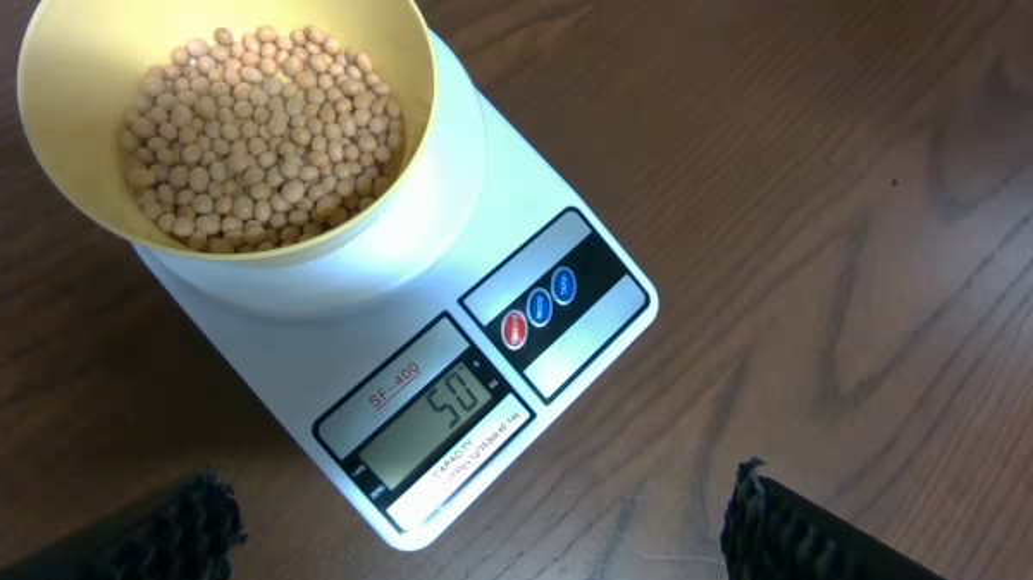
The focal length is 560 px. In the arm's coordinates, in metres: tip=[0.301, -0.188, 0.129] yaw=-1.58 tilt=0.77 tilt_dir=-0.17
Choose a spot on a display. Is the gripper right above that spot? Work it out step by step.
Display: pixel (457, 396)
Spot straight below the gripper: (435, 495)
Gap right in the image ~ 0.007 m
Gap up in the image ~ 0.036 m
Image right, in the arm's axes = (cos(yaw), sin(yaw)) = (cos(-1.58), sin(-1.58)) = (-0.009, -1.000)
Image up, in the arm's axes = (-sin(yaw), cos(yaw)) = (1.000, -0.009)
Move = gap right * image right + gap up * image up = 0.007 * (-0.009, -1.000) + 0.036 * (1.000, -0.009) = (0.036, -0.007) m
New position = tip + move = (0.301, -0.188) + (0.036, -0.007) = (0.337, -0.195) m
Length of the move = sqrt(0.036**2 + (-0.007)**2) = 0.037 m
Lined up (within 0.02 m)? 0.037 >= 0.02, so no
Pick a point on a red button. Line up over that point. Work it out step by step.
Red button: pixel (513, 324)
Spot straight below the gripper: (435, 495)
Gap right in the image ~ 0.029 m
Gap up in the image ~ 0.066 m
Image right, in the arm's axes = (cos(yaw), sin(yaw)) = (cos(-1.58), sin(-1.58)) = (-0.009, -1.000)
Image up, in the arm's axes = (-sin(yaw), cos(yaw)) = (1.000, -0.009)
Move = gap right * image right + gap up * image up = 0.029 * (-0.009, -1.000) + 0.066 * (1.000, -0.009) = (0.066, -0.030) m
New position = tip + move = (0.301, -0.188) + (0.066, -0.030) = (0.367, -0.218) m
Length of the move = sqrt(0.066**2 + (-0.030)**2) = 0.072 m
Lined up before the move (within 0.02 m)? 0.072 >= 0.02, so no
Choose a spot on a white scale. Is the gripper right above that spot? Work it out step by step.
White scale: pixel (422, 343)
Spot straight below the gripper: (435, 495)
Gap right in the image ~ -0.008 m
Gap up in the image ~ 0.056 m
Image right, in the arm's axes = (cos(yaw), sin(yaw)) = (cos(-1.58), sin(-1.58)) = (-0.009, -1.000)
Image up, in the arm's axes = (-sin(yaw), cos(yaw)) = (1.000, -0.009)
Move = gap right * image right + gap up * image up = -0.008 * (-0.009, -1.000) + 0.056 * (1.000, -0.009) = (0.056, 0.007) m
New position = tip + move = (0.301, -0.188) + (0.056, 0.007) = (0.357, -0.181) m
Length of the move = sqrt(0.056**2 + 0.007**2) = 0.056 m
Lined up (within 0.02 m)? 0.056 >= 0.02, so no
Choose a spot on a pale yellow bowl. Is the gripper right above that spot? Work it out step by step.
Pale yellow bowl: pixel (97, 40)
Spot straight below the gripper: (435, 495)
Gap right in the image ~ -0.113 m
Gap up in the image ~ 0.133 m
Image right, in the arm's axes = (cos(yaw), sin(yaw)) = (cos(-1.58), sin(-1.58)) = (-0.009, -1.000)
Image up, in the arm's axes = (-sin(yaw), cos(yaw)) = (1.000, -0.009)
Move = gap right * image right + gap up * image up = -0.113 * (-0.009, -1.000) + 0.133 * (1.000, -0.009) = (0.134, 0.112) m
New position = tip + move = (0.301, -0.188) + (0.134, 0.112) = (0.435, -0.076) m
Length of the move = sqrt(0.134**2 + 0.112**2) = 0.175 m
Lined up (within 0.02 m)? 0.175 >= 0.02, so no
